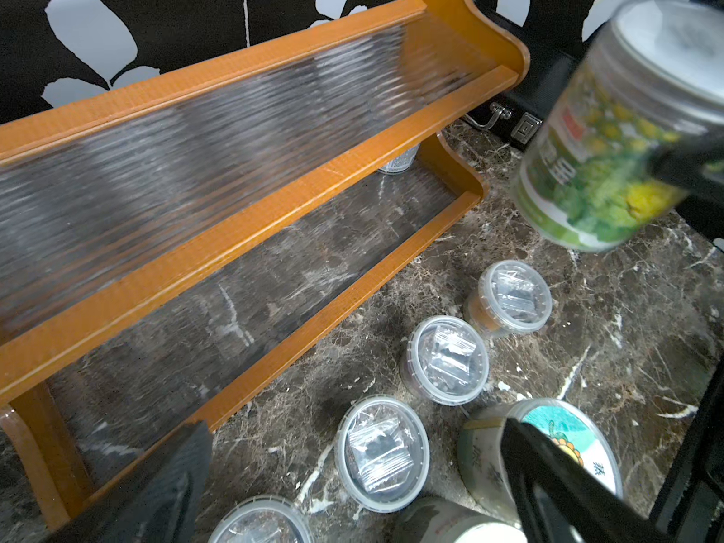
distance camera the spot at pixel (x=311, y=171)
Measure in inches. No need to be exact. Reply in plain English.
From the viewpoint of this photo, the spot at pixel (x=311, y=171) is 8 in away.
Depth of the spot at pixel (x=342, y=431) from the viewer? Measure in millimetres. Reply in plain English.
The camera is separated from the spot at pixel (x=342, y=431) by 221 mm.
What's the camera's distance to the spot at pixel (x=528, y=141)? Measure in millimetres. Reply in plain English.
The spot at pixel (x=528, y=141) appears at a camera distance of 473 mm.
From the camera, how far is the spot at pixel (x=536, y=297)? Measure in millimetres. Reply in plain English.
The camera sees the spot at pixel (x=536, y=297) at a depth of 307 mm.
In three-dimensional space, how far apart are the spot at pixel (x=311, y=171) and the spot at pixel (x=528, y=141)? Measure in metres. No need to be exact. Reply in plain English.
Measured in 3D, the distance from the spot at pixel (x=311, y=171) to the spot at pixel (x=528, y=141) is 0.42 m.
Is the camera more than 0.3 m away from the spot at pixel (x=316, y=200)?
no
